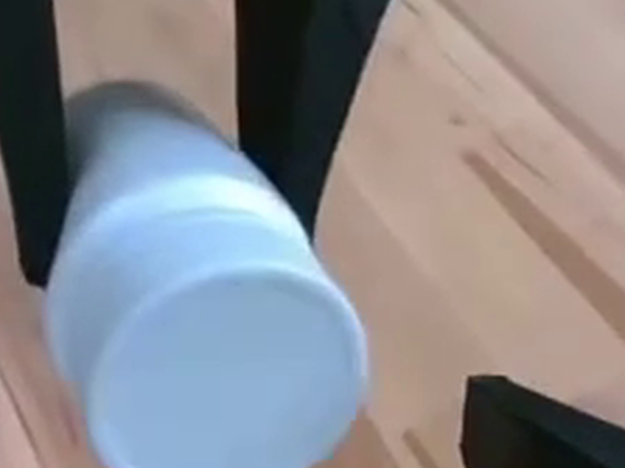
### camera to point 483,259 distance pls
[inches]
About 15.3 inches

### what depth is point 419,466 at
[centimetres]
About 34.9 centimetres

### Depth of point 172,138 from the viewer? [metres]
About 0.130 metres

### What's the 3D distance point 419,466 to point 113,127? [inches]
About 9.8 inches

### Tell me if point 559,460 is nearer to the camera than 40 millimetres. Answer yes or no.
No

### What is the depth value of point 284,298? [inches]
About 4.1 inches

